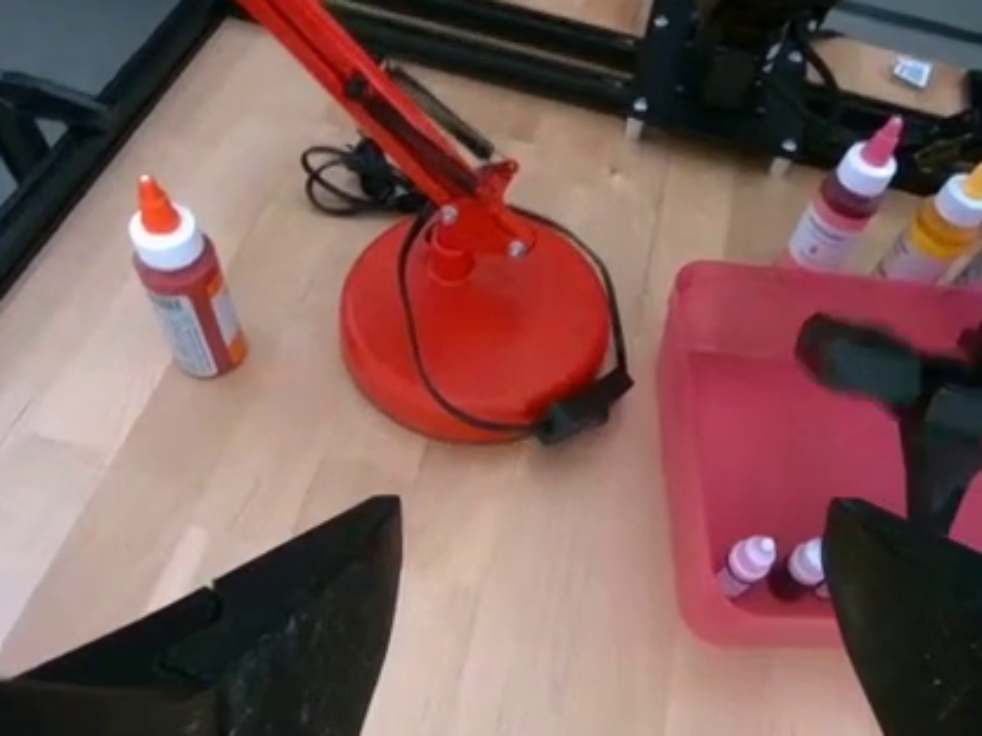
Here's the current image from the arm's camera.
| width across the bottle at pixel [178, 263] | 3.3 cm |
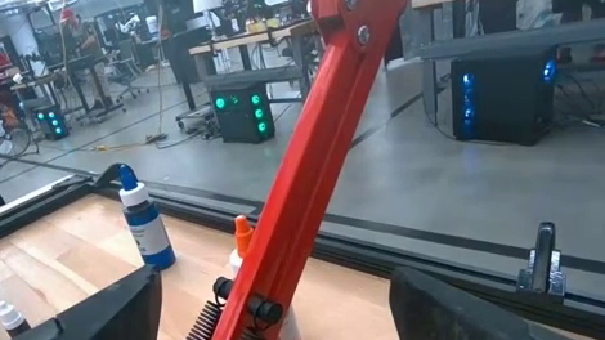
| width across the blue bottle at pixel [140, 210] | 3.3 cm |
